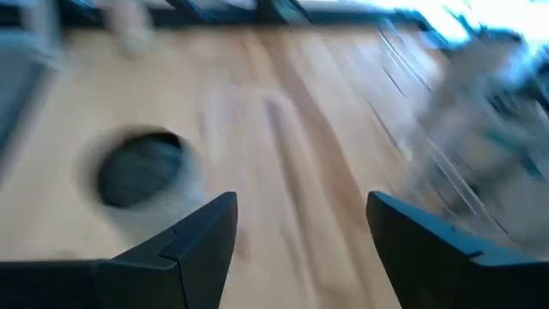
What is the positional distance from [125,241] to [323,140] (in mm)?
267

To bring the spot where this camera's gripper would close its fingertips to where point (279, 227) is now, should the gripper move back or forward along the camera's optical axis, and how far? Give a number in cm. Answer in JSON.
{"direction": "forward", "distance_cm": 19.3}

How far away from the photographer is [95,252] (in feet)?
0.87

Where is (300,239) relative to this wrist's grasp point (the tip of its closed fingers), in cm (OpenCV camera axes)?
(1.1, 7.1, 18.7)

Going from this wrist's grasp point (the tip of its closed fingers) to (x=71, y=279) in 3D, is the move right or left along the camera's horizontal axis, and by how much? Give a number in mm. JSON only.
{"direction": "left", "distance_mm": 37}

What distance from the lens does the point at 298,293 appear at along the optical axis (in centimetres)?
26.1

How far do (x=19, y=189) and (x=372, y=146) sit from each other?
1.396ft

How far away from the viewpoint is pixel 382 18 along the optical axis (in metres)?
0.65

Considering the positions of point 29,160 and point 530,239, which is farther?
point 29,160

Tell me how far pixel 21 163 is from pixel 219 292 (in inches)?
14.39

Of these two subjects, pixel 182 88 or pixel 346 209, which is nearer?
pixel 346 209

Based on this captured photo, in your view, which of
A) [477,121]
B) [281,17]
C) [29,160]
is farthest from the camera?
[281,17]

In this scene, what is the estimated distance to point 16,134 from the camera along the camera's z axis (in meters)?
0.34

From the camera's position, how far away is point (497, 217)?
24.0 cm

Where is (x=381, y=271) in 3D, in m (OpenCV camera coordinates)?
(0.102, 0.119, 0.282)

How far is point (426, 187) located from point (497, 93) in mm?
127

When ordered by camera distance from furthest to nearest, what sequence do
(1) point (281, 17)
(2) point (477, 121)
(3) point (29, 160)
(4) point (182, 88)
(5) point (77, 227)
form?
(1) point (281, 17) > (4) point (182, 88) > (3) point (29, 160) > (5) point (77, 227) > (2) point (477, 121)

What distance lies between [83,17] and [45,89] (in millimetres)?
176

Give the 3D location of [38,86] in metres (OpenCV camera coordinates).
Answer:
(-0.352, -0.099, 0.401)

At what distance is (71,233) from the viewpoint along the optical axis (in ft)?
0.90

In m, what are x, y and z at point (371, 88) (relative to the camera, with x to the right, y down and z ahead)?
(0.157, -0.114, 0.484)

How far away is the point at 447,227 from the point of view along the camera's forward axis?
0.07 meters

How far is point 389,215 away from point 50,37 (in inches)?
22.37

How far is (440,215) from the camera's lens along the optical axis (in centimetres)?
30.6

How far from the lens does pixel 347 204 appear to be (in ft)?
1.08

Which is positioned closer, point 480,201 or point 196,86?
point 480,201

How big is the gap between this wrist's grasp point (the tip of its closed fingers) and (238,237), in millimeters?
200
